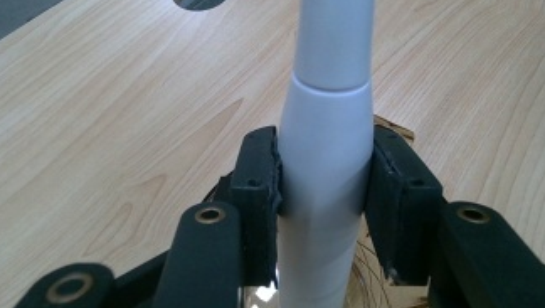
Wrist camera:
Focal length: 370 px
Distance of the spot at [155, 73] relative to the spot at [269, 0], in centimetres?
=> 11.1
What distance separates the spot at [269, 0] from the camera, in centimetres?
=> 29.4
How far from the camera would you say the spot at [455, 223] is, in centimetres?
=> 6.9
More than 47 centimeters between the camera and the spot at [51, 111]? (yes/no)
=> no
